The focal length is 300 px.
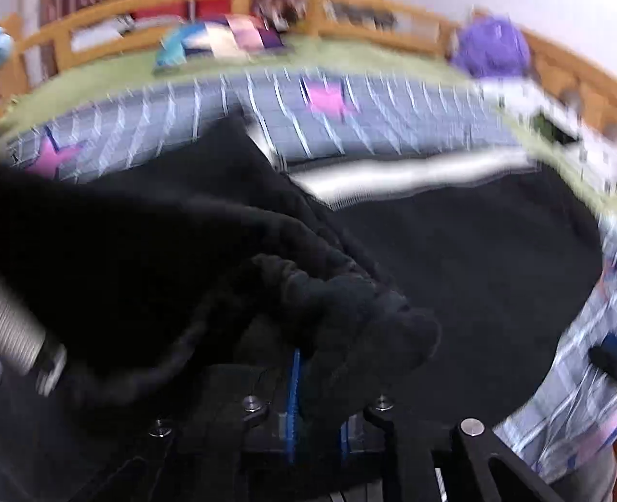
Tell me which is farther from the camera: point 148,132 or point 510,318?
point 148,132

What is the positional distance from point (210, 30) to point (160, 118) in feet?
1.47

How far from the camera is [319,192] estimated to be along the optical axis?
0.853ft

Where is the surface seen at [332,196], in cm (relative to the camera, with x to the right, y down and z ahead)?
(2.1, -4.8, 25.8)

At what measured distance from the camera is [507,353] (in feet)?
0.58

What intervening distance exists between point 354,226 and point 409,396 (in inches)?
5.40

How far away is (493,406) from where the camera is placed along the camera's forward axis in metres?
0.15

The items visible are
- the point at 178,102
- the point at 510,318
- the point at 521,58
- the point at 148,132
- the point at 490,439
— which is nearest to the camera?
the point at 490,439

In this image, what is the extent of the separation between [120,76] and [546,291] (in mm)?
968

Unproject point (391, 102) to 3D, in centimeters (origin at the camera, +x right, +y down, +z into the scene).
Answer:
(15.1, -27.6, 48.6)

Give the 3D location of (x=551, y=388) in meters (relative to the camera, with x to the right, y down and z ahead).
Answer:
(0.201, 0.109, 0.164)

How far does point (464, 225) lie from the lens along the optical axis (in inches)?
10.35

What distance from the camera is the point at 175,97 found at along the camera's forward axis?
40.0 cm

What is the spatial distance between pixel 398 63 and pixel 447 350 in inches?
39.89

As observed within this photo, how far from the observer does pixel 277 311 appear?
11.7 cm

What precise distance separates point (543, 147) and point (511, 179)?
0.52 metres

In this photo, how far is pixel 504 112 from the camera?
0.75m

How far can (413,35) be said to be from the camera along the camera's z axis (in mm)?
1044

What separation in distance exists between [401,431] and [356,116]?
453mm

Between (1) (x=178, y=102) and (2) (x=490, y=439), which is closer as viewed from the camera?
(2) (x=490, y=439)

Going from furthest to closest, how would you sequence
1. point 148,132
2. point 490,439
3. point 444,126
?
point 444,126 > point 148,132 > point 490,439

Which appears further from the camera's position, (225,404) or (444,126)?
(444,126)

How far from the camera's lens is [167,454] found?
50 mm
